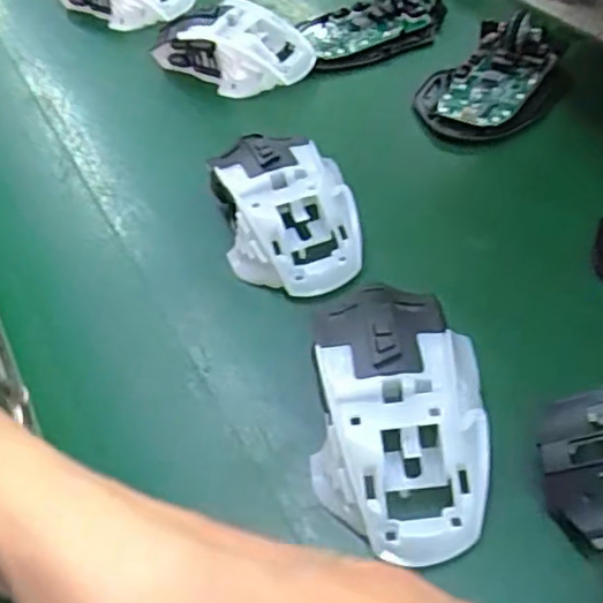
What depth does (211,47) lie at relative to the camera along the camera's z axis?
0.439m

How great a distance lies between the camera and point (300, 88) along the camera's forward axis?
44.3 centimetres

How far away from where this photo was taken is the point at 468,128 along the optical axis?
1.278 feet

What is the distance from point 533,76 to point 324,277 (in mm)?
197

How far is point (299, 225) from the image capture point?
0.341m

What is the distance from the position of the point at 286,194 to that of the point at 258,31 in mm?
161

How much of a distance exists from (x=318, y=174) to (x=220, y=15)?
0.167m

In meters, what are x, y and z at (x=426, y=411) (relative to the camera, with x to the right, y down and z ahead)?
(0.045, 0.039, 0.250)

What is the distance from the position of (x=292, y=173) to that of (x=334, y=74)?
14.4 cm

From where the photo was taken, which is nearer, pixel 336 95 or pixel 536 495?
pixel 536 495

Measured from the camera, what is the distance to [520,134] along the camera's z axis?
39.0 centimetres

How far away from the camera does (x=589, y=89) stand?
1.335 feet

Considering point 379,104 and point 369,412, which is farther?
point 379,104

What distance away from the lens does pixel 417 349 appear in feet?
0.868

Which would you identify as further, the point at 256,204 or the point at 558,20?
the point at 558,20

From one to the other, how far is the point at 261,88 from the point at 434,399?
26.6cm

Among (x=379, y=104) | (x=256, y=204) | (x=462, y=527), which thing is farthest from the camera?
(x=379, y=104)

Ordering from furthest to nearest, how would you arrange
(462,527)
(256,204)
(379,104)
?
(379,104) > (256,204) > (462,527)

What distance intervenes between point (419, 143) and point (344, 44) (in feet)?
0.372

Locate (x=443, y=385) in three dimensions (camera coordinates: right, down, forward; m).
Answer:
(0.052, 0.031, 0.255)

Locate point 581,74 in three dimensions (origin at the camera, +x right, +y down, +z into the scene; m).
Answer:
(0.171, -0.139, 0.418)

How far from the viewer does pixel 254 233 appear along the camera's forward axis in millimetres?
328

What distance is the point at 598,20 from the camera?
449 mm
